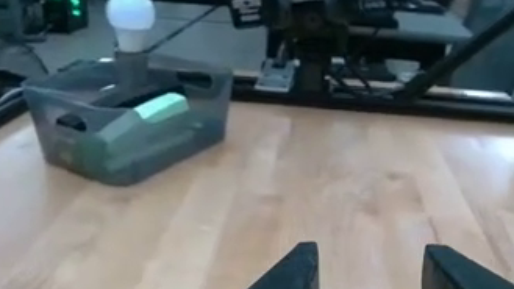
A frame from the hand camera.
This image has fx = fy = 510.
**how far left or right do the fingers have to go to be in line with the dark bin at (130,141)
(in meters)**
0.195 m to the left to line up with the dark bin at (130,141).

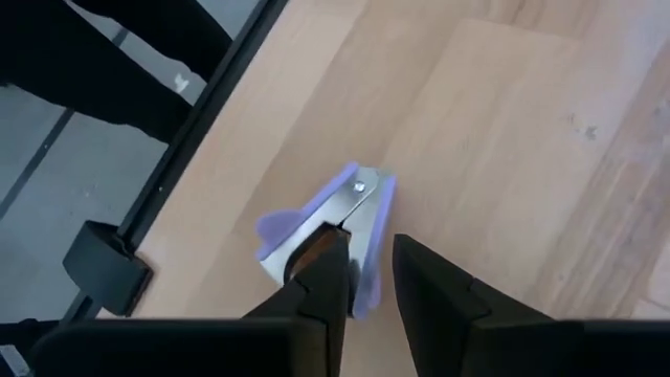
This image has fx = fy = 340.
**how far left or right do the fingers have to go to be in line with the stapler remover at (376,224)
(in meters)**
0.004 m to the right to line up with the stapler remover at (376,224).

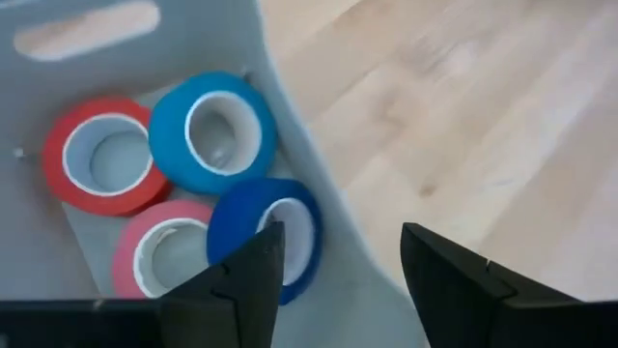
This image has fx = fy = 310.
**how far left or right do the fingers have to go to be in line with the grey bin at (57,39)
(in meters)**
0.122 m to the left to line up with the grey bin at (57,39).

